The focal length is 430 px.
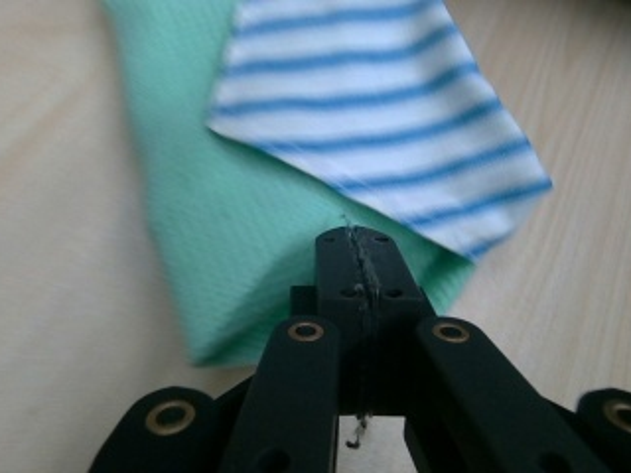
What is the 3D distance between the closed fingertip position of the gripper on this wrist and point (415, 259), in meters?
0.036

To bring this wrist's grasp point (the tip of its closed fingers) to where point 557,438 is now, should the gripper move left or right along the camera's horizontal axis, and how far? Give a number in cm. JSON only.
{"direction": "right", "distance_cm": 1.8}

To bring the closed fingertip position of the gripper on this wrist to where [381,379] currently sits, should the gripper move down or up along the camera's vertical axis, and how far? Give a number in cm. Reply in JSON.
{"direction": "down", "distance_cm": 1.8}

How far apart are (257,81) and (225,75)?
0.037 ft

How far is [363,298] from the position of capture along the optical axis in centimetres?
7.7

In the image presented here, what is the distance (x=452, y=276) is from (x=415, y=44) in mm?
101

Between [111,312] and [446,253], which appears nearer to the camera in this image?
[111,312]

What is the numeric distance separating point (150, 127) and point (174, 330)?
67 mm

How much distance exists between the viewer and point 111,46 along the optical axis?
149 millimetres

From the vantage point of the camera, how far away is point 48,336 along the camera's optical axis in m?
0.113

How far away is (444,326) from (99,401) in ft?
0.300

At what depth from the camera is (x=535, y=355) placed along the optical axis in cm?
14.4

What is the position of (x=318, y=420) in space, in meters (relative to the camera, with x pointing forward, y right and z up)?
(0.051, 0.000, -0.022)

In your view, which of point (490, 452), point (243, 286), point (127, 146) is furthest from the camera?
point (127, 146)

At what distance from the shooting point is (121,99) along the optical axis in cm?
14.2

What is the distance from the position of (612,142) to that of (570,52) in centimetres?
5.0

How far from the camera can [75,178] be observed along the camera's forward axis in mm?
130

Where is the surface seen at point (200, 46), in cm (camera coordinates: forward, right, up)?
(15.6, -4.2, 7.0)

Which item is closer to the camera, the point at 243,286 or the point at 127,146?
the point at 243,286

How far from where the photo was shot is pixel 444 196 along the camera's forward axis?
0.502 feet

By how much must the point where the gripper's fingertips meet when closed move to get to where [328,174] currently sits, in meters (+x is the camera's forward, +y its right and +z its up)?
(0.031, -0.005, 0.028)

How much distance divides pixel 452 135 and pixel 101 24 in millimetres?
134

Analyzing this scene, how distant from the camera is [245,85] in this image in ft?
0.502

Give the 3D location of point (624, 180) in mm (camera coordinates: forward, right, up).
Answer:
(182, 132, 24)

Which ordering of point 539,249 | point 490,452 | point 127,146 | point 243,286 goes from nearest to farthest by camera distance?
point 490,452
point 243,286
point 127,146
point 539,249

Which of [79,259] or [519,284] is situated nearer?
[79,259]

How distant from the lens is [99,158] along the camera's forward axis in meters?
0.133
